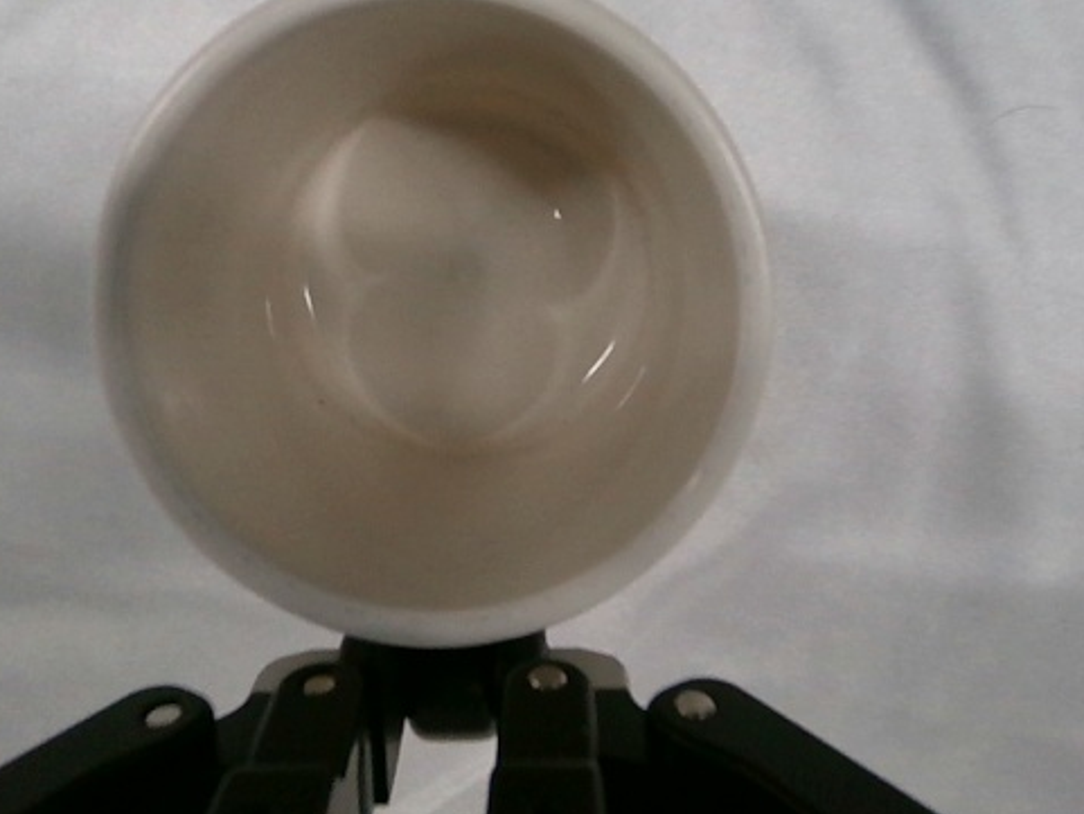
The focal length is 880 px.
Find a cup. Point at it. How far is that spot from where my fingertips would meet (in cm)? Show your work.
Where the fingertips would meet: pixel (455, 607), depth: about 16.4 cm
Cup: pixel (433, 264), depth: about 19.9 cm
Forward = object depth - fingertip depth = 19.9 - 16.4 = 3.5 cm
Right of the fingertips: about -0.7 cm
Down from the fingertips: about -6.5 cm
Straight-line distance = sqrt(forward^2 + right^2 + down^2) = sqrt(3.5^2 + (-0.7)^2 + (-6.5)^2) = 7.4 cm
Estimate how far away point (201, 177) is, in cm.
14.2
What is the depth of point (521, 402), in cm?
20.0
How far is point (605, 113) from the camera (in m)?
0.16
